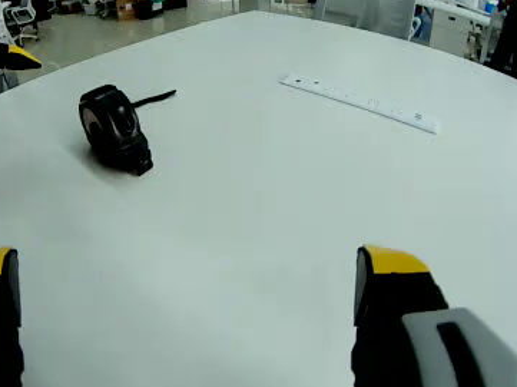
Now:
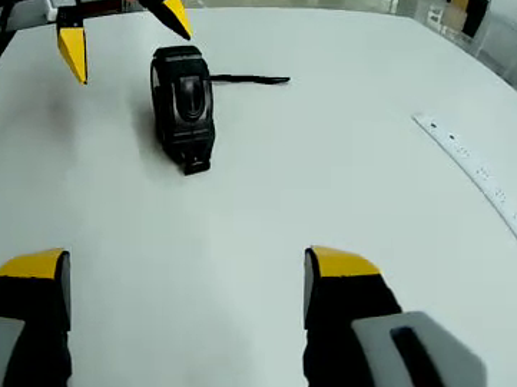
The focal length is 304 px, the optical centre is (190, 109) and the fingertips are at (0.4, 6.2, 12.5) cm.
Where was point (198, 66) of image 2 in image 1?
[119, 96]
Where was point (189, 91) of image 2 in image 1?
[122, 112]
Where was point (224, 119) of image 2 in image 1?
[146, 130]
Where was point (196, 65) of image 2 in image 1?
[118, 95]
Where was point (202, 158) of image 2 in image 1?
[147, 158]
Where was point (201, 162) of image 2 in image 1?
[147, 161]
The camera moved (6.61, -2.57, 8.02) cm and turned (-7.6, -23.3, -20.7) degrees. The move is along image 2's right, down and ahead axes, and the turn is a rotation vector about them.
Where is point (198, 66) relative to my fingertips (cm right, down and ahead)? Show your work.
In image 1: (119, 96)
Lens distortion: small
Without the rotation = (119, 96) rotated by (7.6, 23.3, 20.7) degrees = (259, 54)
Shift in x = 259 - 198 = 61 px
Pixels from centre = 259 - 190 = 69 px
Depth = (focal length × move right - pixels from centre × move ahead) / shift = (304 × 6.61 - 69 × 8.02) / 61 = (2009.44 - 553.38) / 61 = 1456.06 / 61 = 23.9 cm
Right of the camera = (x - centre x) × depth / focal length = (198 - 190) × 23.9 / 304 = 0.6 cm
Down from the camera = (y - centre y) × depth / focal length = (66 - 109) × 23.9 / 304 = -3.4 cm
Offset = (right, down, depth) - fingertips = (0.6, -3.4, 23.9) - (0.4, 6.2, 12.5) = (0.2, -9.6, 11.4) cm
Between the fingers? no
